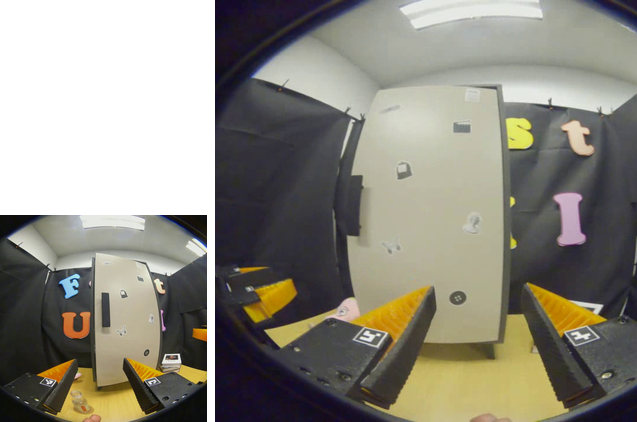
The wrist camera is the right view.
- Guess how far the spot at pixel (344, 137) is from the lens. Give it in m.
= 1.072
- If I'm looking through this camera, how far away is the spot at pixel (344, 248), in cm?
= 91.9
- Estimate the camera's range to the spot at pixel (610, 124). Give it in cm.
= 57.8
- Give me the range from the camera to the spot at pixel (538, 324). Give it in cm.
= 8.1
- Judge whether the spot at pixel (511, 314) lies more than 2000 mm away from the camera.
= no
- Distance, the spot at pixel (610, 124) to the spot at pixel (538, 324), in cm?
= 130.7
